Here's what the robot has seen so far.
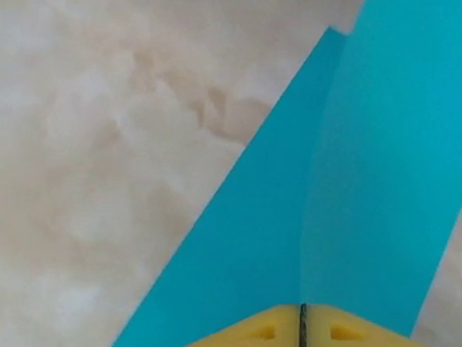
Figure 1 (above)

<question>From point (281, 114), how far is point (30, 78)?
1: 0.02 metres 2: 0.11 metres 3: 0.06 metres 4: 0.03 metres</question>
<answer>2</answer>
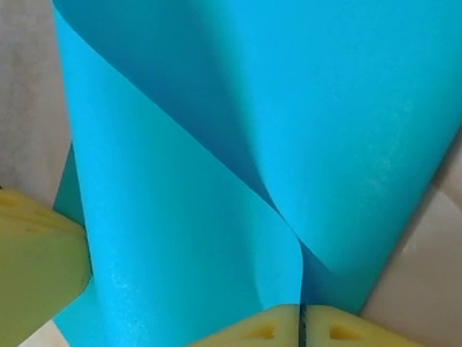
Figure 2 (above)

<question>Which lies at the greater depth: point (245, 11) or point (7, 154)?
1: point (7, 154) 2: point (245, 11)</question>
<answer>1</answer>
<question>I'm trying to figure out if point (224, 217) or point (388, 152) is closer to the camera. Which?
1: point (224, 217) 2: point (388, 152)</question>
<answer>2</answer>
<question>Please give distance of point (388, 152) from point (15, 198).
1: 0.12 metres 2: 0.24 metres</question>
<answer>1</answer>
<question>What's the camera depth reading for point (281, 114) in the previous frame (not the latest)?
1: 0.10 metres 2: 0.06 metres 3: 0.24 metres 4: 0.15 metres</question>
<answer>3</answer>
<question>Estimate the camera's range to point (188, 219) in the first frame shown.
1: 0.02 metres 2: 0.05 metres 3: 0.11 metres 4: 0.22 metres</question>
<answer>4</answer>
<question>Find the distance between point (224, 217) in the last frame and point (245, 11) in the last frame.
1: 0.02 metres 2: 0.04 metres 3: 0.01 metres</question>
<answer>2</answer>
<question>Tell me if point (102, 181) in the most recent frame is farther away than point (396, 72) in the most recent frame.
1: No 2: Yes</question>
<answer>2</answer>
